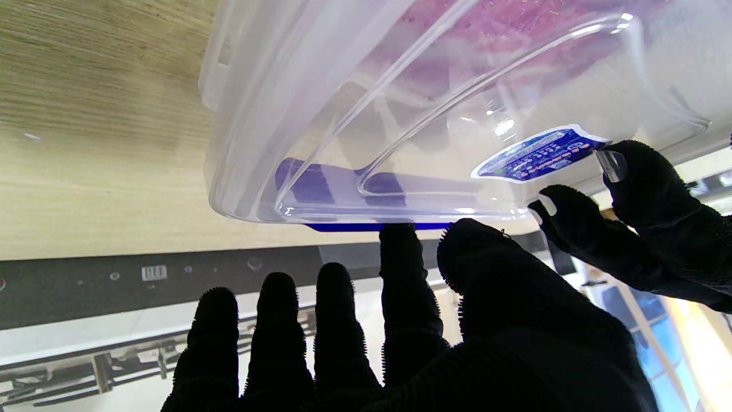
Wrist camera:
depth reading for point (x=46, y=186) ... 19.7cm
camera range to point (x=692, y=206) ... 12.0cm
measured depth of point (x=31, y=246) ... 28.0cm
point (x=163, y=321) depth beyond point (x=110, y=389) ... 4.8cm
